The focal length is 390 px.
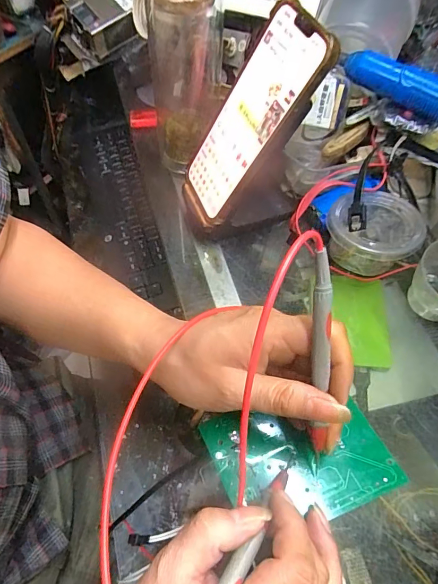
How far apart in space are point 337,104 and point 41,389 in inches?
18.27

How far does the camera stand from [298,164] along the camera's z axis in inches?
15.58

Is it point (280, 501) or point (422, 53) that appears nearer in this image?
point (280, 501)

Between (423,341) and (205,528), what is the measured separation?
28.5 centimetres

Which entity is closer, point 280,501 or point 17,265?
point 280,501

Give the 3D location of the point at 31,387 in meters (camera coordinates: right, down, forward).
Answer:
(-0.252, 0.134, 0.471)

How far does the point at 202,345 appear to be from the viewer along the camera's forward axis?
243 mm

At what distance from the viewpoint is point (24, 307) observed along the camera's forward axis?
337 millimetres

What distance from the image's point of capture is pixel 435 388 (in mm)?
357

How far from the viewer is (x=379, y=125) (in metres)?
0.39

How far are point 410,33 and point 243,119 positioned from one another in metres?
0.20

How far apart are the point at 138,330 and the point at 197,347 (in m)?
0.06

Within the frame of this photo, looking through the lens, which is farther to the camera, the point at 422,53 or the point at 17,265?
the point at 422,53

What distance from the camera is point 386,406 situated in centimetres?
34.3

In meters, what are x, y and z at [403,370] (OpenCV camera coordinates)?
(0.163, 0.079, 0.363)

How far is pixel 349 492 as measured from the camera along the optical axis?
0.817 feet

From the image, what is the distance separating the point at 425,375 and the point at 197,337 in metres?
0.24

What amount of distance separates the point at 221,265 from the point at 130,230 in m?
0.21

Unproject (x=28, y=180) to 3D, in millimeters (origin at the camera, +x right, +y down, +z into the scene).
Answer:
(-434, -231, 855)

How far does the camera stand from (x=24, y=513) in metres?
0.39

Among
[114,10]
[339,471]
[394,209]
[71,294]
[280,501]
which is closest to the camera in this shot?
[280,501]

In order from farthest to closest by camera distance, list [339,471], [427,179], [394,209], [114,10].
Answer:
[114,10] > [427,179] > [394,209] > [339,471]

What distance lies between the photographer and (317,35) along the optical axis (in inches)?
11.80
